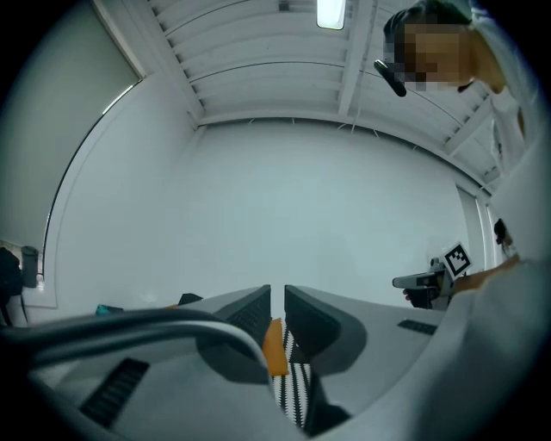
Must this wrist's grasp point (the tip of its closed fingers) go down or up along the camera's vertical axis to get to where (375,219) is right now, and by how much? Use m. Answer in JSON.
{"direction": "up", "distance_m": 0.063}

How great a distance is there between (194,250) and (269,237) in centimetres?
67.8

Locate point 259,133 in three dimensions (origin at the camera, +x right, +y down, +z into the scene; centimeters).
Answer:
(-19.1, -104.1, 139.1)

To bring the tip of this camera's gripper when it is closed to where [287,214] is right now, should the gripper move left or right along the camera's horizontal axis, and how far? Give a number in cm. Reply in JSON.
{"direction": "right", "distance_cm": 9.3}

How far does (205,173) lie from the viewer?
1.285 metres

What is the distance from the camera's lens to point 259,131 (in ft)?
4.622

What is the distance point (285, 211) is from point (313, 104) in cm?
133.0

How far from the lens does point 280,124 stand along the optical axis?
142.0cm

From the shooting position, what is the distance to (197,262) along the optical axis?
0.986 meters

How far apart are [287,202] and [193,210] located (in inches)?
35.96

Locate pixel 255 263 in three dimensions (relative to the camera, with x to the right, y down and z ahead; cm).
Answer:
(-15.3, 32.5, 95.0)

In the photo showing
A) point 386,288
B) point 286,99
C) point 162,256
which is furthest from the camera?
point 286,99

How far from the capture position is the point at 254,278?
0.915 metres

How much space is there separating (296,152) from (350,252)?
1064mm

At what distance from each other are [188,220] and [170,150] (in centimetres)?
89.9

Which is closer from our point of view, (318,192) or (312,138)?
(318,192)

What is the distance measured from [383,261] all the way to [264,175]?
1275 millimetres

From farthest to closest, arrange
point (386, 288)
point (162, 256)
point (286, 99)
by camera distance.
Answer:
point (286, 99), point (162, 256), point (386, 288)

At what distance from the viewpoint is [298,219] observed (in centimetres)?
102.5

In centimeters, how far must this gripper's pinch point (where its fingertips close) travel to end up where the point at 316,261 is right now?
88.6

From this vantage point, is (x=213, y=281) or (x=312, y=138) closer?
(x=213, y=281)

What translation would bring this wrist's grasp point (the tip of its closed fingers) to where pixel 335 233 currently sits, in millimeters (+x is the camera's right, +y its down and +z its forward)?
(457, 52, 846)

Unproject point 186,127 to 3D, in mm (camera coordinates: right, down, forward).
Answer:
(-1167, -1214, 1292)

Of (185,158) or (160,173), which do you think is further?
(185,158)

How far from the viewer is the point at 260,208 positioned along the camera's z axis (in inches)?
42.73

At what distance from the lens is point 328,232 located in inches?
37.95

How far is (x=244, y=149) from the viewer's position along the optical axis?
132.9 cm
